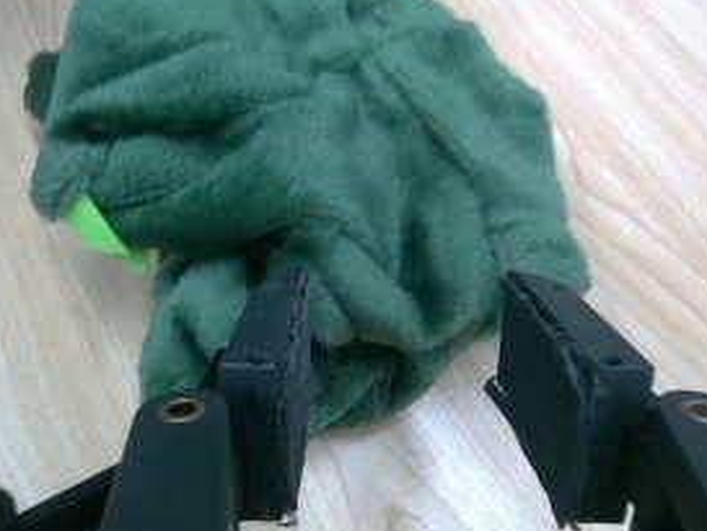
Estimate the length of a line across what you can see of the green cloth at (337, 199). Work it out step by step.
Physical size ≈ 13.0 cm
Endpoints: (32, 199), (563, 199)
Size in pixels = 563 − 32 = 531 px
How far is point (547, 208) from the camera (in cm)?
14.2
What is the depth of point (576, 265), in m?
0.137
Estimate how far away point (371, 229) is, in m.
0.125
